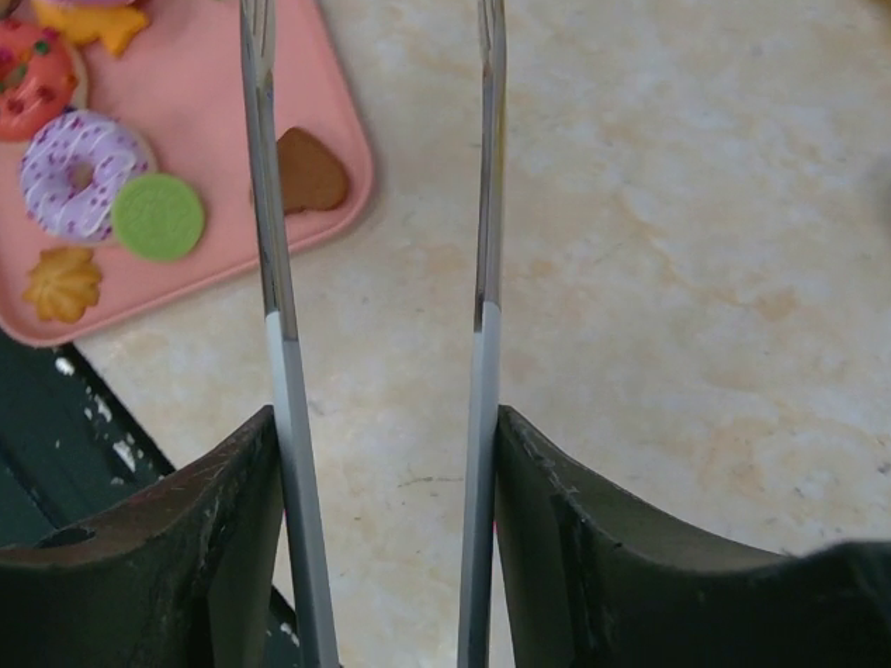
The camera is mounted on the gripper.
**If this photo were printed as a transparency, would the round brown pastry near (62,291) appear on the right or left when viewed face-down?
a. right
b. left**
a

**If the round brown pastry swapped spots with whatever lies at the centre of the frame, would the centre item head right or left?
a. right
b. left**
b

